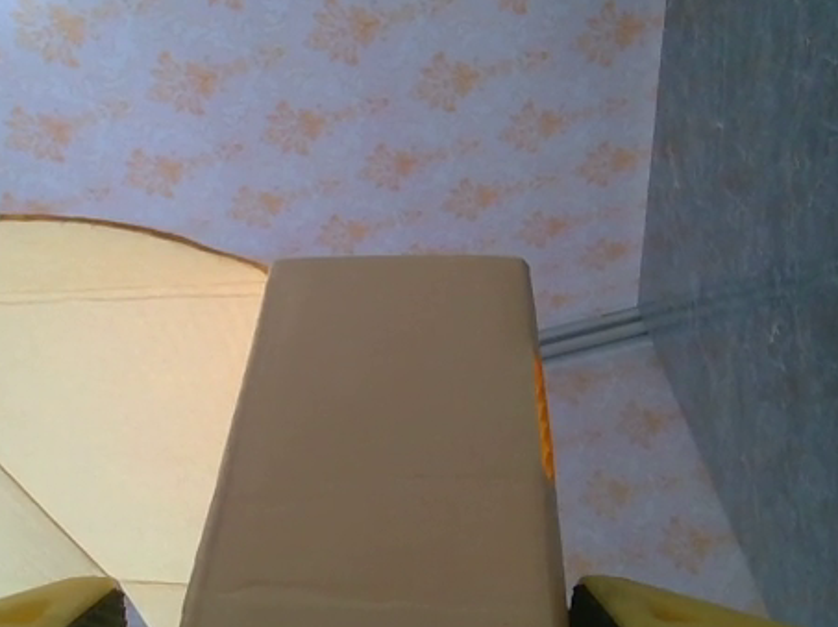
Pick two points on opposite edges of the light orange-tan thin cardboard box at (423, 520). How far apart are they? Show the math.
Real span ~ 4.1 cm
Opposite edges: (208, 520), (555, 520)
Span in the image = 555 - 208 = 347 px
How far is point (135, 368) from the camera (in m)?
0.15
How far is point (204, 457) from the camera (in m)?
0.17
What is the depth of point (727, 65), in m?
0.43
